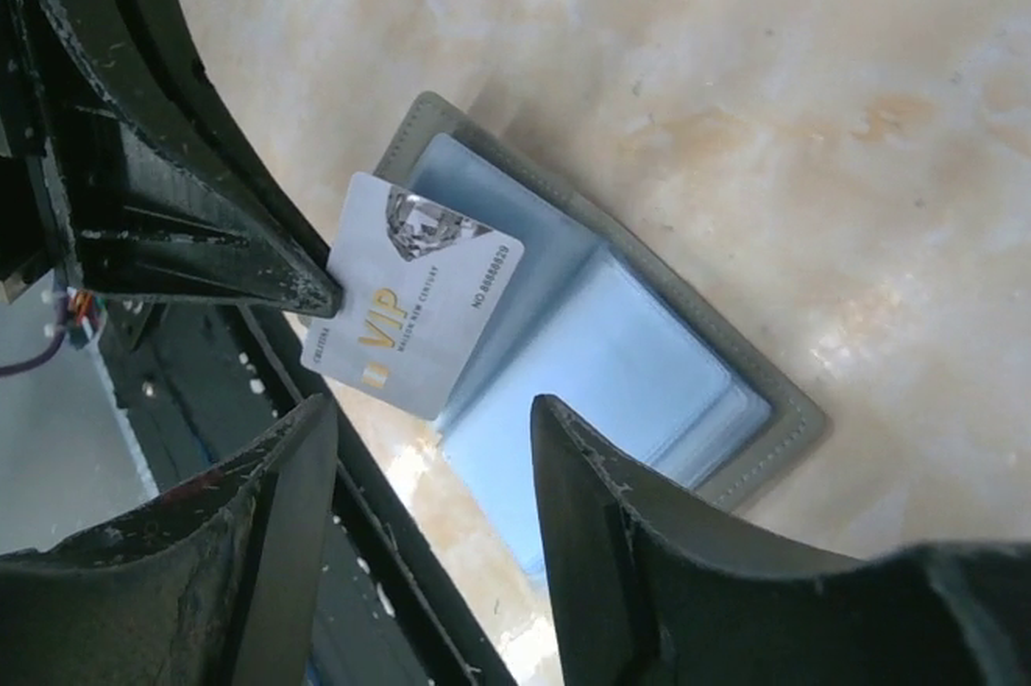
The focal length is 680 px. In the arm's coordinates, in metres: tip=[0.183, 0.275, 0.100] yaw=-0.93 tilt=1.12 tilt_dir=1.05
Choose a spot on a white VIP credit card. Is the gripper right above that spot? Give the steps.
White VIP credit card: at (420, 264)
Where the gripper would land: (612, 401)
Error right in the picture ≈ -0.038 m
Error up in the picture ≈ 0.042 m
Picture right, in the arm's axes = (cos(yaw), sin(yaw)) = (cos(-0.93), sin(-0.93)) = (0.598, -0.802)
Picture up, in the arm's axes = (-sin(yaw), cos(yaw)) = (0.802, 0.598)
Move = error right × picture right + error up × picture up = -0.038 × (0.598, -0.802) + 0.042 × (0.802, 0.598) = (0.011, 0.056) m
Goal = tip + move = (0.183, 0.275) + (0.011, 0.056) = (0.194, 0.331) m
Distance to move = √(0.011² + 0.056²) = 0.057 m
Lined up (within 0.02 m)? 0.057 ≥ 0.02, so no
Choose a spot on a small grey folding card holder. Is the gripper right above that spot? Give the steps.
Small grey folding card holder: at (609, 339)
Where the gripper would land: (612, 401)
Error right in the picture ≈ 0.006 m
Error up in the picture ≈ 0.019 m
Picture right, in the arm's axes = (cos(yaw), sin(yaw)) = (cos(-0.93), sin(-0.93)) = (0.598, -0.802)
Picture up, in the arm's axes = (-sin(yaw), cos(yaw)) = (0.802, 0.598)
Move = error right × picture right + error up × picture up = 0.006 × (0.598, -0.802) + 0.019 × (0.802, 0.598) = (0.019, 0.007) m
Goal = tip + move = (0.183, 0.275) + (0.019, 0.007) = (0.202, 0.282) m
Distance to move = √(0.019² + 0.007²) = 0.02025 m
Lined up (within 0.02 m)? 0.02025 ≥ 0.02, so no
